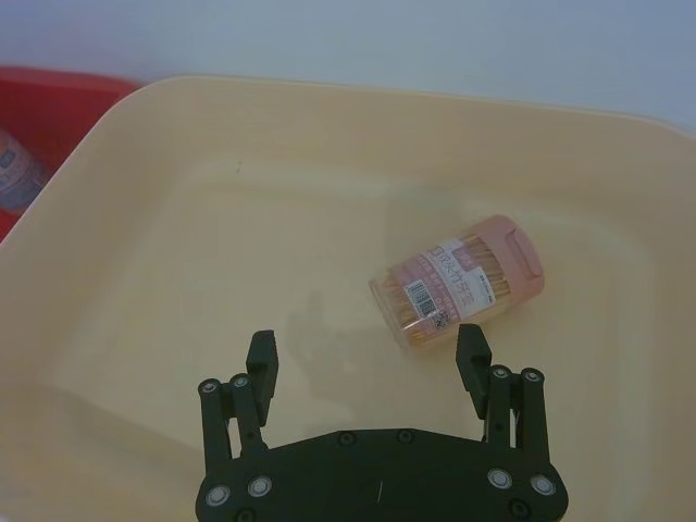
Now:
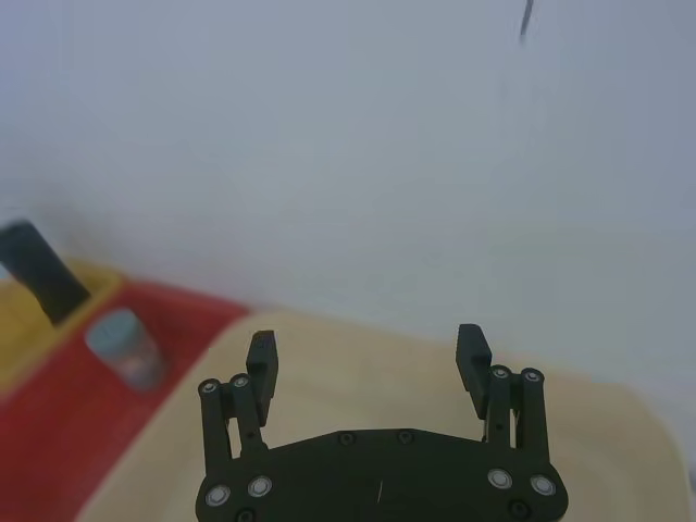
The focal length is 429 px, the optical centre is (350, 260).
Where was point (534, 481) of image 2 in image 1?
on the gripper
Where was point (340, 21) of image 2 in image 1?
out of view
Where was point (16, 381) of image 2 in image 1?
out of view
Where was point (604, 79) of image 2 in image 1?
out of view
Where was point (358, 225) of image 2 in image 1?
out of view
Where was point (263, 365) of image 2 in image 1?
on the gripper
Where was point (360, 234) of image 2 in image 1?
out of view
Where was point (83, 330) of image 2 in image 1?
out of view
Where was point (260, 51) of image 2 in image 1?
out of view
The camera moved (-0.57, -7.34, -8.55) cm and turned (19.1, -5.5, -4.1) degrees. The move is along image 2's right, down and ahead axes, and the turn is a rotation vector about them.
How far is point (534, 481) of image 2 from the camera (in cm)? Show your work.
Match in image 1: it moves with the camera, so can't triangulate
Estimated depth ≈ 9.9 cm
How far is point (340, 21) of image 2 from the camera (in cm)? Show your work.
Match in image 1: out of view, so can't triangulate
Estimated depth ≈ 20.8 cm
